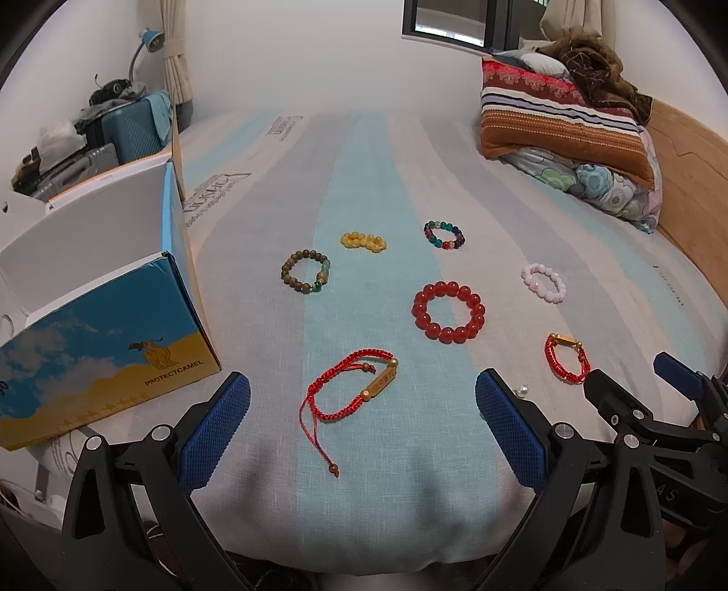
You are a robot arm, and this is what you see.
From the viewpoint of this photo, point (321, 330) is 242 mm away.
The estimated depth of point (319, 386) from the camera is 201 mm.
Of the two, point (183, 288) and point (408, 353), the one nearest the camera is point (183, 288).
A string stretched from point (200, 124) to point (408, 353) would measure 1256 mm.
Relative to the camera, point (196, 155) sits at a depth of 649 mm.
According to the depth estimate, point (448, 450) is 172 mm from the camera.
